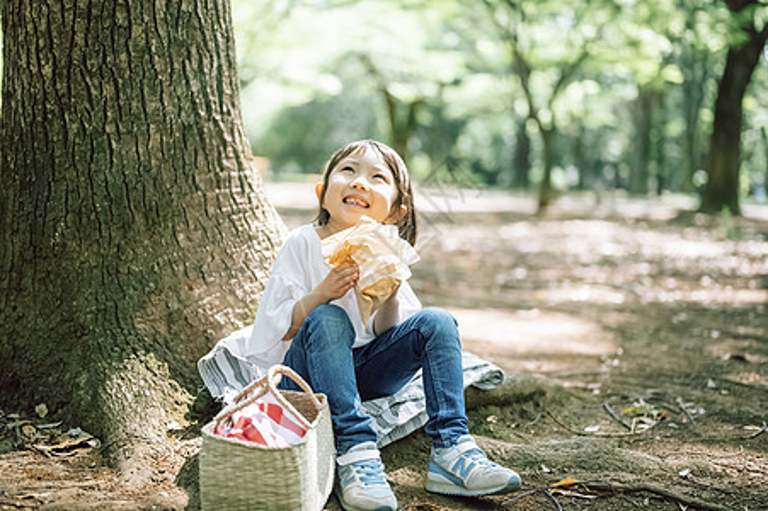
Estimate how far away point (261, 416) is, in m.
2.16
